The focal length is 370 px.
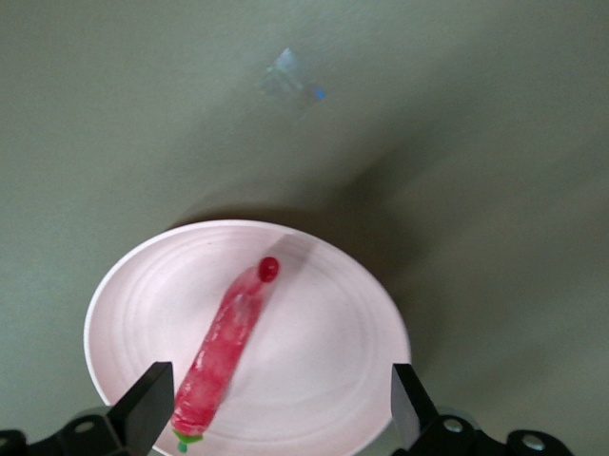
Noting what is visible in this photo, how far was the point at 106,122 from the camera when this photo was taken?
0.635ft

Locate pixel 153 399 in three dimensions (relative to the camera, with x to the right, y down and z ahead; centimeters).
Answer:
(-5.5, 6.0, 13.1)

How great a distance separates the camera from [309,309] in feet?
0.740

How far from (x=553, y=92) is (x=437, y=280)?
0.116 metres

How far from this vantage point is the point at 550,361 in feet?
0.801

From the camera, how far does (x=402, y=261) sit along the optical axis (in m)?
0.219

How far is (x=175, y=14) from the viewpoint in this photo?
17.4 centimetres

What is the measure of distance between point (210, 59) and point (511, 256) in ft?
0.653

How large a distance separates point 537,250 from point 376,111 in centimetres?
12.6

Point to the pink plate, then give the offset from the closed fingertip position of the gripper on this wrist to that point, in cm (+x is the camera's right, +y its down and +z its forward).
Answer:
(333, 313), offset (2.6, -1.2, 6.1)

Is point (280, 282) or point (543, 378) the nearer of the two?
point (280, 282)

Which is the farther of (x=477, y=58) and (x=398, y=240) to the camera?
(x=398, y=240)

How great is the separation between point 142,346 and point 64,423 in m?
0.114

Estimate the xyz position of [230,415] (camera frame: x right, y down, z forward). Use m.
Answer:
(-0.055, 0.131, 0.261)

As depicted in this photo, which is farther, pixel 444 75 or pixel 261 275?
pixel 261 275

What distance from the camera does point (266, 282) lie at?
0.219m

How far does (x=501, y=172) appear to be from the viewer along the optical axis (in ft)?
0.650

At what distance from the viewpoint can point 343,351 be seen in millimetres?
236
